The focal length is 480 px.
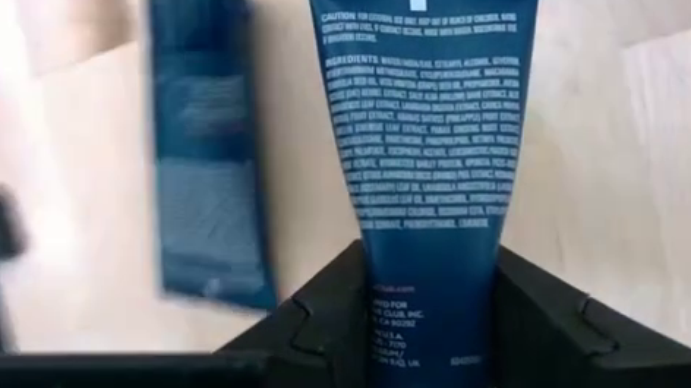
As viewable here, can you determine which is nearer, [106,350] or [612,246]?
[612,246]

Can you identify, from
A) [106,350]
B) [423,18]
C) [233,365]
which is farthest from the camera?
[106,350]

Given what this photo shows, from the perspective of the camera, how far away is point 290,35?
154 millimetres

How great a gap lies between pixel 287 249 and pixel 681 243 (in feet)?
0.404

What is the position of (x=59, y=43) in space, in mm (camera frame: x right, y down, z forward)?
(-107, -57, 182)

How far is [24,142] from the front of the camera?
0.198m

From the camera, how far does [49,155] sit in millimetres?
196

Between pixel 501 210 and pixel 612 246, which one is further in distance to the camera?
pixel 612 246

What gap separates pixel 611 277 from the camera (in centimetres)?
14.0

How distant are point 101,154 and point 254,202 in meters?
0.077

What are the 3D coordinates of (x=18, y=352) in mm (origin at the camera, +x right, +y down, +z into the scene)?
(-144, 70, 219)

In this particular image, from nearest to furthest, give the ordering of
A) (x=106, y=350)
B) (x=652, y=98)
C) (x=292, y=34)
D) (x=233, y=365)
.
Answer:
1. (x=233, y=365)
2. (x=652, y=98)
3. (x=292, y=34)
4. (x=106, y=350)

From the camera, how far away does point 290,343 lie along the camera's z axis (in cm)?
6.2

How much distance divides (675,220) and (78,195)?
0.212 metres

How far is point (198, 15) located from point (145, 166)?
0.071 m

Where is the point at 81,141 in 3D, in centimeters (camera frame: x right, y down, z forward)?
(-10.3, -2.1, 19.0)

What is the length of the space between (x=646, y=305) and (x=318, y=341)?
0.401ft

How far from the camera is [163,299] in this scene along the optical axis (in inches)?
7.60

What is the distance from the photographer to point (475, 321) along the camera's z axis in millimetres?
82

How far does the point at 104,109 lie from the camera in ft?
0.601

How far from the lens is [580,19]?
128 millimetres

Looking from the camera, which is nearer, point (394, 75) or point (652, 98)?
point (394, 75)

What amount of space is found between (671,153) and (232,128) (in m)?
0.127
